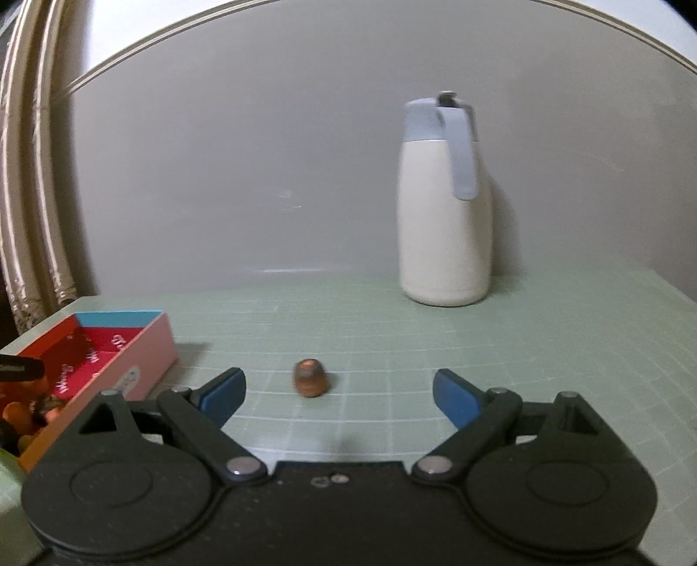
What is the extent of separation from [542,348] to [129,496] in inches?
14.07

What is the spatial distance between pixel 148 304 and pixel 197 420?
543 mm

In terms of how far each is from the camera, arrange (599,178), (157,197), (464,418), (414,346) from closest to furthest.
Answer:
(464,418) → (414,346) → (599,178) → (157,197)

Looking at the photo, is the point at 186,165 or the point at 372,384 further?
the point at 186,165

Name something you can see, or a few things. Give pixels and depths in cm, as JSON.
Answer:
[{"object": "cream jug", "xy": [444, 226], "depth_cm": 36.9}, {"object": "green counter", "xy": [545, 339], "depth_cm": 30.8}, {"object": "small brown fruit", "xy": [310, 379], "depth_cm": 26.3}]

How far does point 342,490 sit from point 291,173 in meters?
0.518

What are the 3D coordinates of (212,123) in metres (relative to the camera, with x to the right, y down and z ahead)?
(-0.229, -0.308, 0.487)

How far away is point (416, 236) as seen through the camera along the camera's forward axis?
1.296ft

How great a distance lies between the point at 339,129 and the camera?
1.538 ft

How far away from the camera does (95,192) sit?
562 mm

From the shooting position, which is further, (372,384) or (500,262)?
(500,262)

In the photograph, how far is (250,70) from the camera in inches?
17.58

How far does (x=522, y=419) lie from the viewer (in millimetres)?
78

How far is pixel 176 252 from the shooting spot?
0.582 meters

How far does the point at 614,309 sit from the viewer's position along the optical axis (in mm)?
338

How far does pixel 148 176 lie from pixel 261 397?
0.527 metres

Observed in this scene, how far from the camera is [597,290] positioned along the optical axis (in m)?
0.400

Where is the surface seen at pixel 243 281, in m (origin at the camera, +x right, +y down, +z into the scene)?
(-0.180, -0.027, 0.581)
